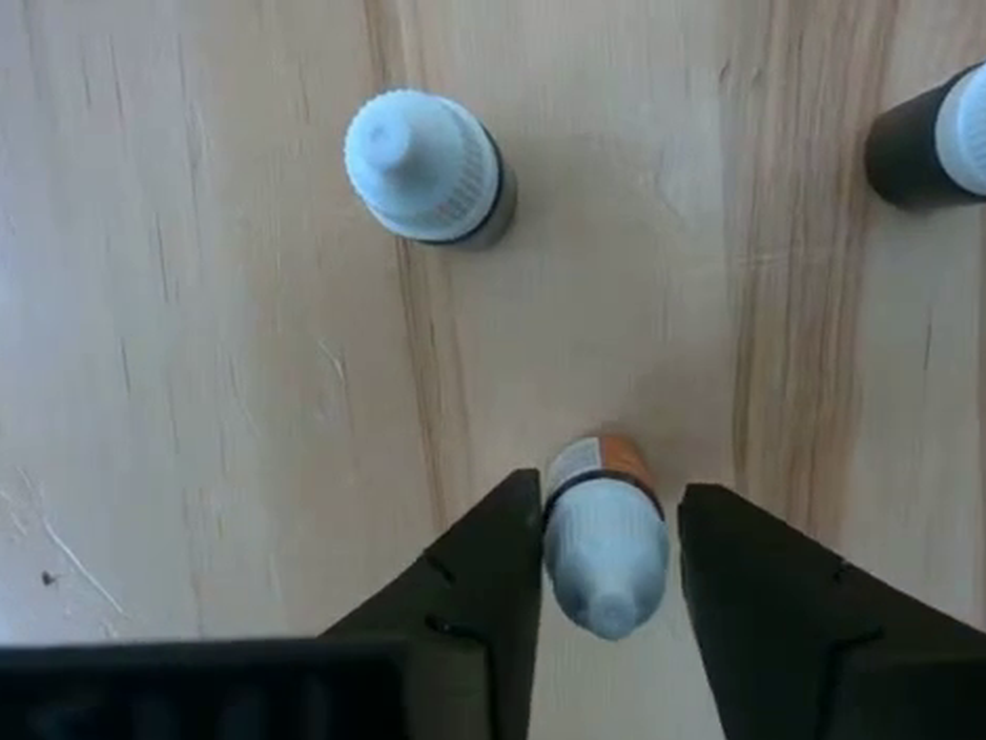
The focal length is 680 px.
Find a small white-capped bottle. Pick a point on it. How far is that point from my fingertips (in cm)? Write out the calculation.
Where the fingertips would meet: pixel (620, 504), depth: about 11.0 cm
Small white-capped bottle: pixel (432, 177), depth: about 7.5 cm
Forward = object depth - fingertip depth = 7.5 - 11.0 = -3.5 cm
Right of the fingertips: about -2.4 cm
Down from the fingertips: about -4.2 cm
Distance = sqrt(forward^2 + right^2 + down^2) = sqrt((-3.5)^2 + (-2.4)^2 + (-4.2)^2) = 6.0 cm
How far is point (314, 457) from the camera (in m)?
0.13
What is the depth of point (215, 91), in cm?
11.5
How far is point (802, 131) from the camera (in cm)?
11.4
